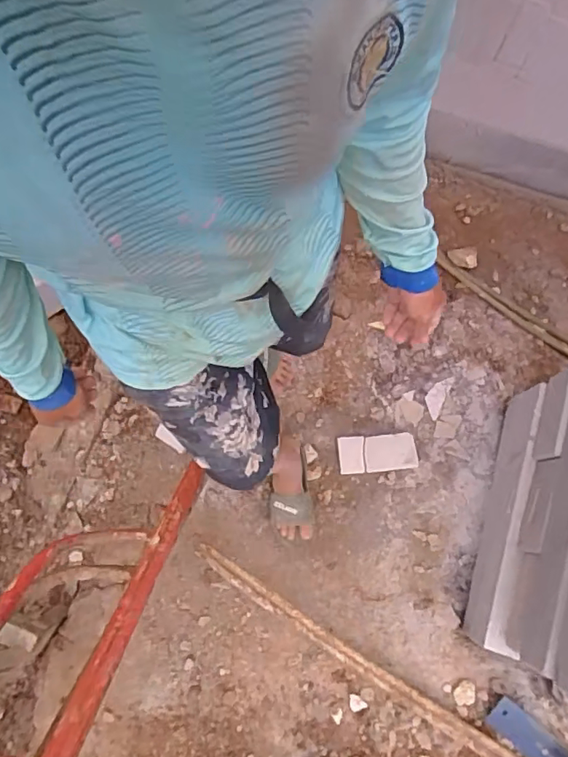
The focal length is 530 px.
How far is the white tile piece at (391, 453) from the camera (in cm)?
141.0
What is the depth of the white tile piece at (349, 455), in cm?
141.9
